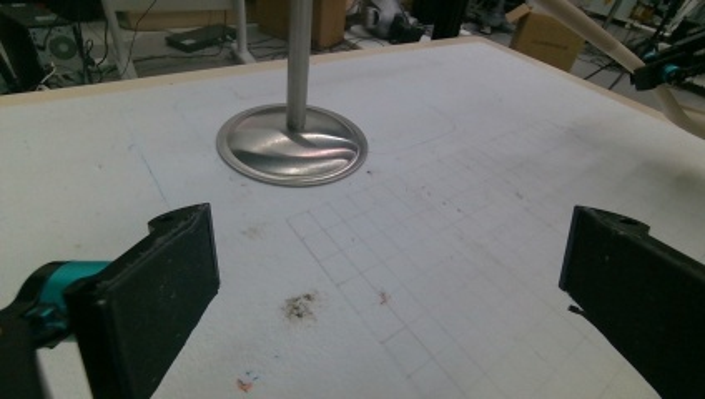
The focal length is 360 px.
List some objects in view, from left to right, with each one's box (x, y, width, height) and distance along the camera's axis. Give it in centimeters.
- black electronic device: [0, 3, 85, 88], 125.2 cm
- brown cardboard box: [116, 0, 140, 32], 209.8 cm
- black electronic device: [165, 23, 71, 30], 205.3 cm
- round metal stand: [216, 0, 151, 186], 35.8 cm
- brown cardboard box: [507, 5, 77, 66], 216.9 cm
- black electronic device: [559, 206, 146, 193], 8.5 cm

